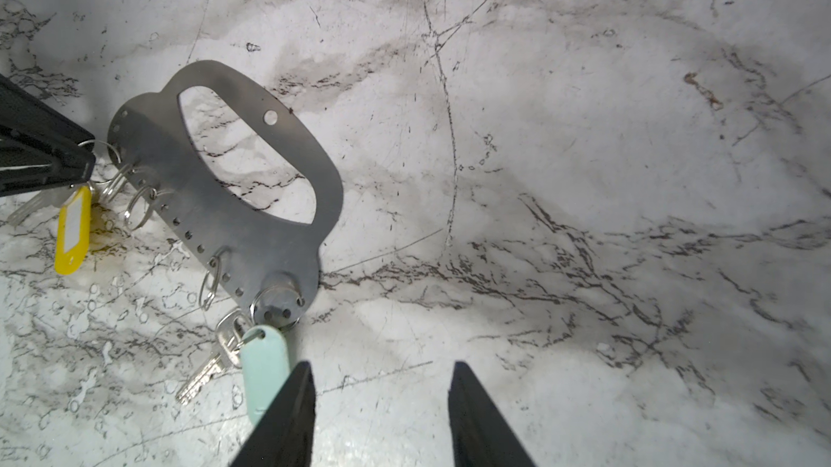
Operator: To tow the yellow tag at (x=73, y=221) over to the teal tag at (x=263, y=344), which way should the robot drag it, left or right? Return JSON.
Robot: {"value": "right"}
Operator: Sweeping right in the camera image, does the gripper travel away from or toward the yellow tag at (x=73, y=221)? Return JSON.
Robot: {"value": "away from"}
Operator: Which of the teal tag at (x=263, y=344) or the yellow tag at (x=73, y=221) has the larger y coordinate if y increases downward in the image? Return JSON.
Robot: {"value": "the teal tag"}
